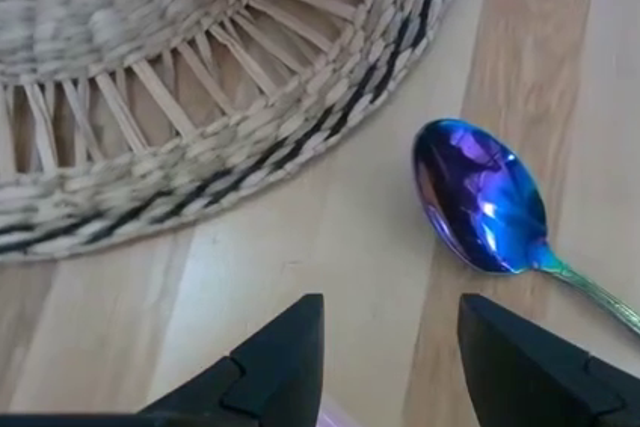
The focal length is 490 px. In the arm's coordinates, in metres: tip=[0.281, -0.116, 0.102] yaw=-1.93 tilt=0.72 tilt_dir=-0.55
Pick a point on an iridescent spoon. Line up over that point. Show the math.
Iridescent spoon: pixel (480, 218)
Where the gripper would land: (349, 354)
Offset right in the image ≈ 0.040 m
Offset up in the image ≈ 0.042 m
Image right, in the arm's axes = (cos(yaw), sin(yaw)) = (cos(-1.93), sin(-1.93)) = (-0.352, -0.936)
Image up, in the arm's axes = (-sin(yaw), cos(yaw)) = (0.936, -0.352)
Move = offset right · image right + offset up · image up = 0.040 · (-0.352, -0.936) + 0.042 · (0.936, -0.352) = (0.025, -0.052) m
New position = tip + move = (0.281, -0.116) + (0.025, -0.052) = (0.306, -0.168) m
Length of the move = √(0.025² + (-0.052)²) = 0.058 m
Lined up to begin with (within 0.02 m)? 0.058 ≥ 0.02, so no
